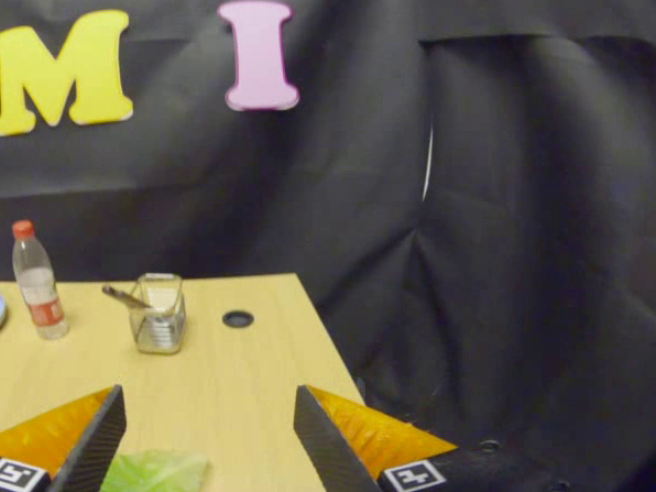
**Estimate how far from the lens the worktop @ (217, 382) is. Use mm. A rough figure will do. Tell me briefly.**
The range from the camera to the worktop @ (217, 382) is 439mm.

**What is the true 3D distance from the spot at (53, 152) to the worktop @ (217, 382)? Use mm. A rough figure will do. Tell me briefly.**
Measured in 3D, the distance from the spot at (53, 152) to the worktop @ (217, 382) is 668mm.

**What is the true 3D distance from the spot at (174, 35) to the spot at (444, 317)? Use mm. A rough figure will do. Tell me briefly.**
A straight line from the spot at (174, 35) to the spot at (444, 317) would be 967mm long.

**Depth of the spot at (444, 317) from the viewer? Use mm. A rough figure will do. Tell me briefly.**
The spot at (444, 317) lies at roughly 835mm from the camera.

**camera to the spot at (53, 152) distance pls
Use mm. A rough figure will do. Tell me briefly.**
From the lens, the spot at (53, 152) is about 589mm away.

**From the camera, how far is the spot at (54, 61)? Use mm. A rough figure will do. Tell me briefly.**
The depth of the spot at (54, 61) is 496mm.

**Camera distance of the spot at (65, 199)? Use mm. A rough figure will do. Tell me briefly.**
The estimated depth of the spot at (65, 199) from the camera is 637mm.

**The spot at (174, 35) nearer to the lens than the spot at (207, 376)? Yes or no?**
No

